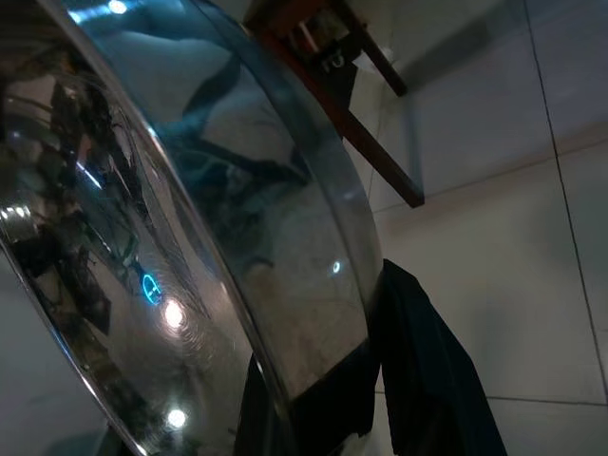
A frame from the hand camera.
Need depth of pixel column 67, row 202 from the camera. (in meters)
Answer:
Close to 0.181 meters.
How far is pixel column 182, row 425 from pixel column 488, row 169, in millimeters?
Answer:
Approximately 947 millimeters.
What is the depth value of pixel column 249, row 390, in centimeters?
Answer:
Depth: 6.7 centimeters.
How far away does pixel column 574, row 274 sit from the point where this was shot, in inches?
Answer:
It's about 27.6 inches away.
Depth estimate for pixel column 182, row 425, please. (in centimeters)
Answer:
17.6 centimeters.
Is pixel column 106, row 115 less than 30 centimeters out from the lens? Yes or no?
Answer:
yes
